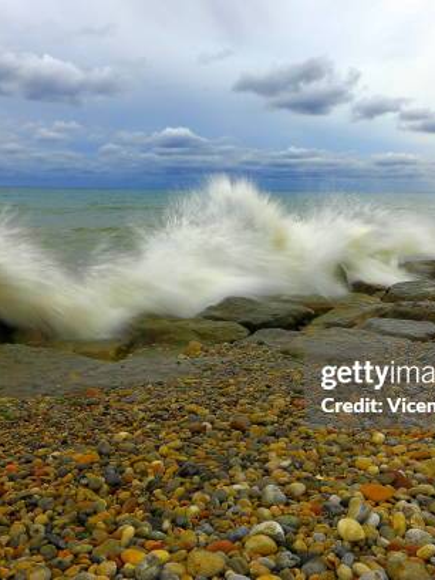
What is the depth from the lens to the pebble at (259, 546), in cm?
199.6
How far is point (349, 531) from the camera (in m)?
2.039
